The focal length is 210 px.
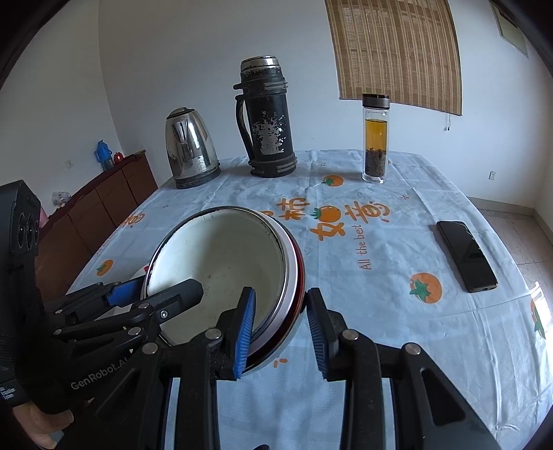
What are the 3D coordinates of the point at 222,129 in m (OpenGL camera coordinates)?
(-0.519, 1.005, -1.730)

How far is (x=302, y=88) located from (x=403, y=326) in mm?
1769

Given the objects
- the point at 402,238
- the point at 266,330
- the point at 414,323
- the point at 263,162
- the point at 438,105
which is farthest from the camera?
the point at 438,105

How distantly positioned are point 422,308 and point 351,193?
29.8cm

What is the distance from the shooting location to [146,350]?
0.206ft

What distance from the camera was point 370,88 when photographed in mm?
1290

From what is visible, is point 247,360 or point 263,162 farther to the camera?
point 263,162

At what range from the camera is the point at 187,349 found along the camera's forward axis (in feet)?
0.220

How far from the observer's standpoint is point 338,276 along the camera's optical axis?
0.277 metres

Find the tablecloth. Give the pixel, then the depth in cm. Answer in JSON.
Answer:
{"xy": [397, 312], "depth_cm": 21.8}

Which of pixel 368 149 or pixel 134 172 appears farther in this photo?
pixel 134 172

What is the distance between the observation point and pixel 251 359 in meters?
0.094

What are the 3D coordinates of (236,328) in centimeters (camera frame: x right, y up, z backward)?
(-1.8, -3.8, -8.2)

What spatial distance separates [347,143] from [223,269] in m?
1.804

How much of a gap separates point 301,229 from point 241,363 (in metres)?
0.303

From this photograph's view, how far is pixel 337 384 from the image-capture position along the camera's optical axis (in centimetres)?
16.8

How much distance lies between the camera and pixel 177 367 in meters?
0.064

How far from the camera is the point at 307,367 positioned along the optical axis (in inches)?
7.42
